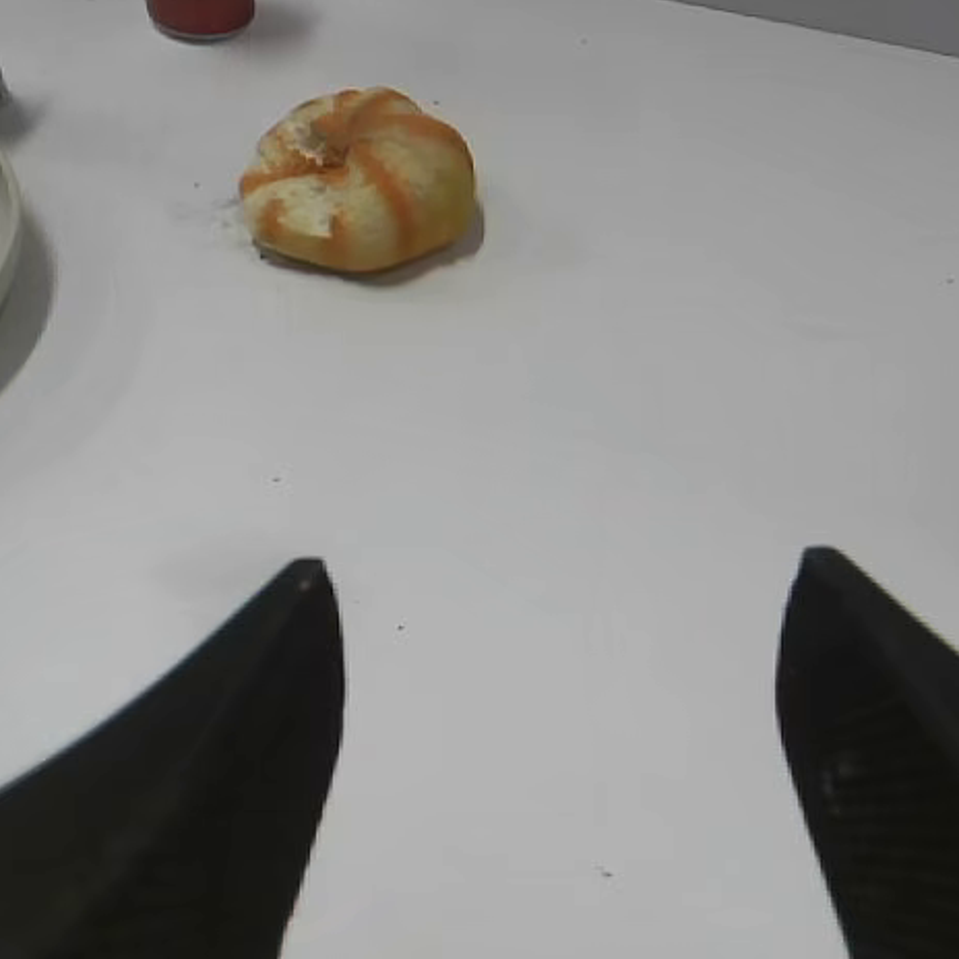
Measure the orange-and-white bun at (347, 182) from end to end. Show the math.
Real span: about 10.3 cm
Endpoints: (241, 198), (474, 165)
Span in pixels = sqrt((474 - 241)^2 + (198 - 165)^2) = 235 px
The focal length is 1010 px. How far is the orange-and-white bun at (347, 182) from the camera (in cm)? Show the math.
Depth = focal length * real span / span in pixels = 1010 * 10.3 / 235 = 44.3 cm
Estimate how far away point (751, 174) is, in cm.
54.1
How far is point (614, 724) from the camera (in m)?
0.334
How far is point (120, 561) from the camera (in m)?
0.359
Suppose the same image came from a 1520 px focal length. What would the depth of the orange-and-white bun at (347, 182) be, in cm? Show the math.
Depth = focal length * real span / span in pixels = 1520 * 10.3 / 235 = 66.6 cm
